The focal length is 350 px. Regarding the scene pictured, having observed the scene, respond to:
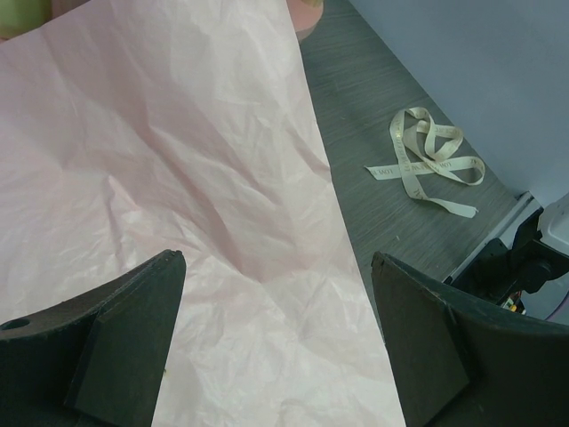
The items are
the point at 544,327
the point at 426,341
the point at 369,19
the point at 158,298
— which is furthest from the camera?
the point at 369,19

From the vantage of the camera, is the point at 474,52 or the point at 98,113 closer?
the point at 98,113

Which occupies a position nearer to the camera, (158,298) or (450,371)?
(450,371)

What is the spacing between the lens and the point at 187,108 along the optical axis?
0.34m

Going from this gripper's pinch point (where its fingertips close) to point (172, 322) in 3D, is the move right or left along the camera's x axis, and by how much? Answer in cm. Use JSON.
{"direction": "left", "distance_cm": 3.9}

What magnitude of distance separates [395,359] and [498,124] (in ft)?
2.57

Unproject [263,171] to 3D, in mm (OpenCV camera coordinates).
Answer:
(-23, -47, 371)

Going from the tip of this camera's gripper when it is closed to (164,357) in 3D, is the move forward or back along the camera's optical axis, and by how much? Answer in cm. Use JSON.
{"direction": "back", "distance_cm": 2.4}

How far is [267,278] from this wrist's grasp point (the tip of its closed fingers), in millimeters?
279

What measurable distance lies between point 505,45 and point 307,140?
1.836ft

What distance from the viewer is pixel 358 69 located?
0.71m

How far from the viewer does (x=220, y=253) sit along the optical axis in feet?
1.36

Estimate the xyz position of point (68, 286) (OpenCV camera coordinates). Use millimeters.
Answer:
(-213, 71, 341)

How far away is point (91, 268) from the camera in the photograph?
14.03 inches

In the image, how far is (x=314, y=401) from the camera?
38.4 centimetres

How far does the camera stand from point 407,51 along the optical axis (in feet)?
2.65

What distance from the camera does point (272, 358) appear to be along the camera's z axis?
1.275 feet

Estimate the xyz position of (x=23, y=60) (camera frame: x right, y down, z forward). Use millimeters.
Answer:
(-277, -164, 366)

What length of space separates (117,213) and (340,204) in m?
0.31

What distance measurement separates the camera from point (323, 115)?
23.93 inches

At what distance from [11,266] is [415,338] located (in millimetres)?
376

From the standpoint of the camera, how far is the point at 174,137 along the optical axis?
35.8cm

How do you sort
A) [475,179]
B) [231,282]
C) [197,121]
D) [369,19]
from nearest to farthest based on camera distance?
[197,121]
[231,282]
[475,179]
[369,19]

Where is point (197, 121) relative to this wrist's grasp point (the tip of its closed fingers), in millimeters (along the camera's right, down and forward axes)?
(-83, -111, 197)

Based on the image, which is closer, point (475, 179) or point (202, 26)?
point (202, 26)

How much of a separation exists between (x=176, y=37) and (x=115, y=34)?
0.195 ft

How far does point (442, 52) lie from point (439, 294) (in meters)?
0.82
